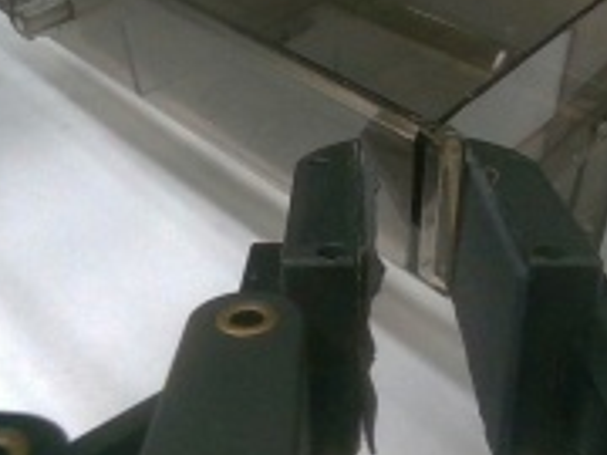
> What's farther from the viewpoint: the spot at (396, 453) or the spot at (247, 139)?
the spot at (396, 453)
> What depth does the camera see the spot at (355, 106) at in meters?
about 0.095 m
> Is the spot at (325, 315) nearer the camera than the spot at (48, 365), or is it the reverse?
the spot at (325, 315)
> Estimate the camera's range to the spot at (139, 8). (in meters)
about 0.142 m
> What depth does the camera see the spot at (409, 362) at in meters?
about 0.187 m
